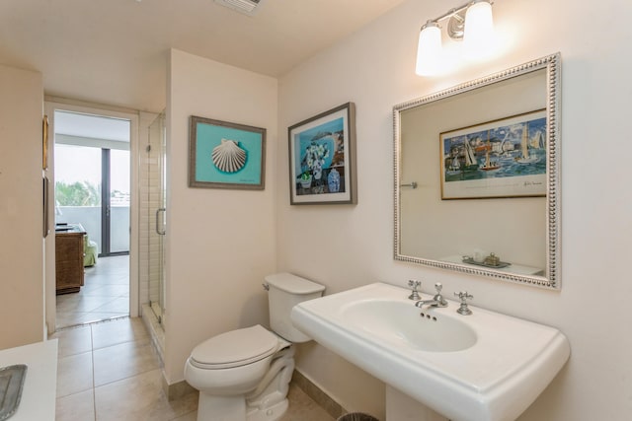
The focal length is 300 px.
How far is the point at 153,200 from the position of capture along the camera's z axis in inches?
123

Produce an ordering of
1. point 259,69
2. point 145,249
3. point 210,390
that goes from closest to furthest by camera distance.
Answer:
point 210,390 → point 259,69 → point 145,249

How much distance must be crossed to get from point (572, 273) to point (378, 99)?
1.08 m

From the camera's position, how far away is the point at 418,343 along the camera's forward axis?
1173 millimetres

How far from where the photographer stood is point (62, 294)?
3867 millimetres

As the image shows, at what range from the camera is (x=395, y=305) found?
1242 millimetres

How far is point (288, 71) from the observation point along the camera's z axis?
217cm

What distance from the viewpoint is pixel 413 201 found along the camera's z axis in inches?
54.1

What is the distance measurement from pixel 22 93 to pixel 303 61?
2.06 metres

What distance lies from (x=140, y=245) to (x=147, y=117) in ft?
4.43

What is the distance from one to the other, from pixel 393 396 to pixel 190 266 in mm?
1431

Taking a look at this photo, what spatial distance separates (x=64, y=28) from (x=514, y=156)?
2.28 meters

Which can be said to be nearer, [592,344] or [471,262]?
[592,344]

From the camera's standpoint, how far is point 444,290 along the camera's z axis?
125cm

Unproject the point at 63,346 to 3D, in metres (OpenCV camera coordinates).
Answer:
(-2.14, 1.15, 2.51)

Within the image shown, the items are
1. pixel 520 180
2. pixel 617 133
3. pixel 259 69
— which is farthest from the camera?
pixel 259 69

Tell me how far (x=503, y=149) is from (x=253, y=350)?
150cm

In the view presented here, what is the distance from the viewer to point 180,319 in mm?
1899

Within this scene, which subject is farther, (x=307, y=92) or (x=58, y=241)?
(x=58, y=241)

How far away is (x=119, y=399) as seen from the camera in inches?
73.2

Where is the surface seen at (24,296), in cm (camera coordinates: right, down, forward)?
(-214, 63, 217)

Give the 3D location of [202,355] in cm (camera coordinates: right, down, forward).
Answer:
(-58, 75, 153)

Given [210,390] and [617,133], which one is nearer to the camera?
[617,133]
